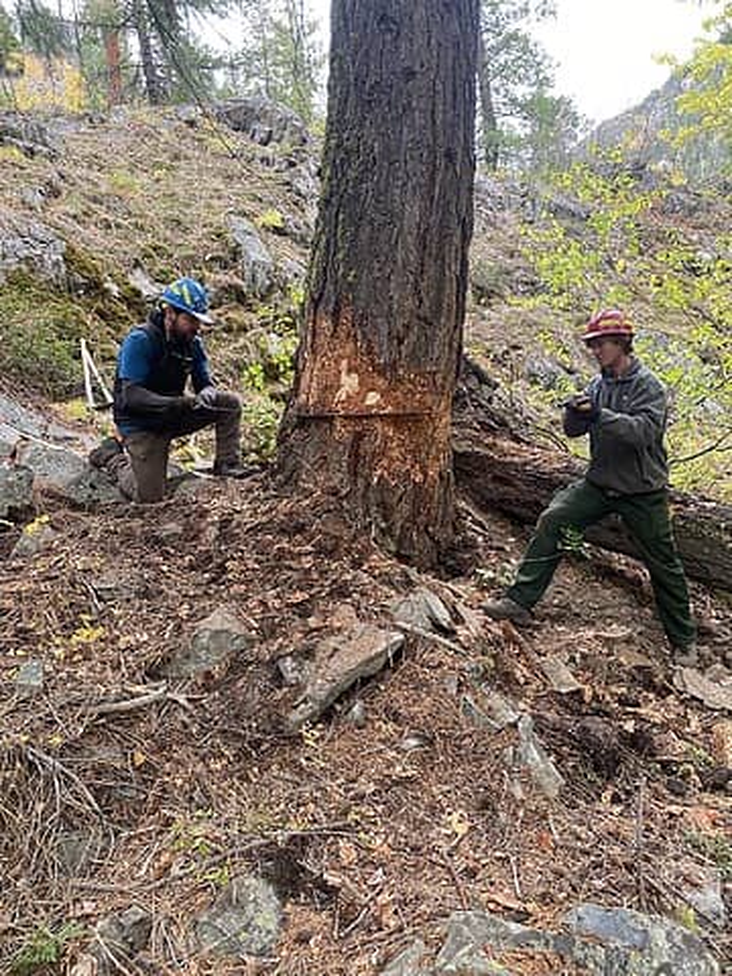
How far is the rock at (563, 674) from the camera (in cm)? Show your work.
Opposite edges: (543, 656), (570, 693)
Physical size ~ 21.8 cm
Size in the image = sqrt((570 - 543)**2 + (693 - 656)**2) = 46 px
Focal length ~ 720 px
Distance = focal length * physical size / size in the image = 720 * 21.8 / 46 = 341.2 cm
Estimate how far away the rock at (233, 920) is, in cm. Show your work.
Opposite edges: (197, 920), (282, 919)
Physical size ~ 24.3 cm
Size in the image = sqrt((282 - 197)**2 + (920 - 919)**2) = 85 px
Distance = focal length * physical size / size in the image = 720 * 24.3 / 85 = 205.8 cm
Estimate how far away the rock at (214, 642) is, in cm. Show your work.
Opposite edges: (168, 676), (243, 619)
Physical size ~ 39.0 cm
Size in the image = sqrt((243 - 168)**2 + (676 - 619)**2) = 94 px
Distance = focal length * physical size / size in the image = 720 * 39.0 / 94 = 298.7 cm
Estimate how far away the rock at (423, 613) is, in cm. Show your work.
Opposite edges: (390, 611), (453, 621)
Physical size ~ 29.2 cm
Size in the image = sqrt((453 - 390)**2 + (621 - 611)**2) = 64 px
Distance = focal length * physical size / size in the image = 720 * 29.2 / 64 = 328.5 cm
